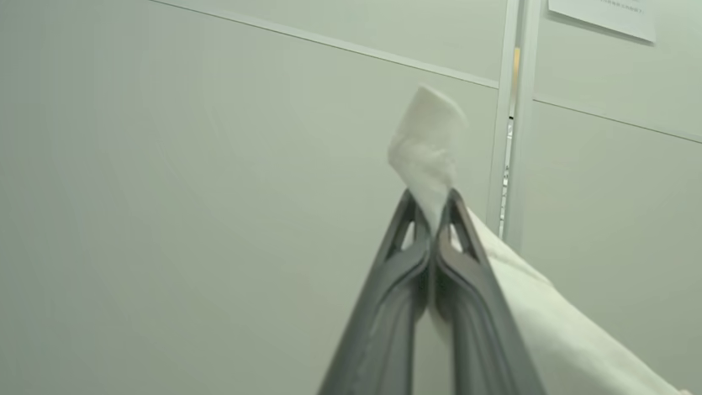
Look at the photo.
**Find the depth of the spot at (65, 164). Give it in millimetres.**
About 729 millimetres

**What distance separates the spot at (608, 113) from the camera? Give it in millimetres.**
About 843 millimetres

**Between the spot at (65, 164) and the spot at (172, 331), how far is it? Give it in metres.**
About 0.326 metres

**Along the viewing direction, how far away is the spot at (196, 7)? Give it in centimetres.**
About 82.7 centimetres

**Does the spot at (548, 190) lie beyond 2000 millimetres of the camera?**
Nope

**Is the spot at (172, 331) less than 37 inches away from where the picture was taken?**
Yep

